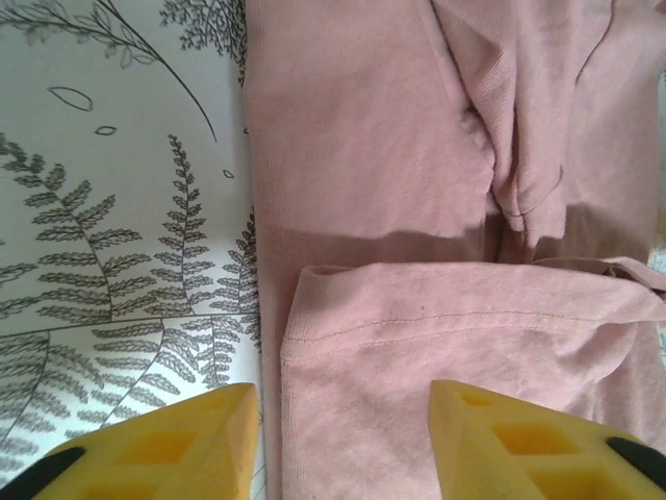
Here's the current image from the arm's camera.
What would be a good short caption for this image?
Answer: Yellow gripper over folded pink cloth
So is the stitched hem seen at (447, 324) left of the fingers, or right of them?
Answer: right
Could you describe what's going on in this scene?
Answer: A piece of pink fabric with stitched edges lies partly folded over a white surface printed with dark fern and leaf drawings. Two yellow gripper fingers with black parts reach in from the bottom edge, one on each side.
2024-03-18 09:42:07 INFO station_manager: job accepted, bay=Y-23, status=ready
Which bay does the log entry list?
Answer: Y-23
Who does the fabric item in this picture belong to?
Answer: The photo can't tell us that.
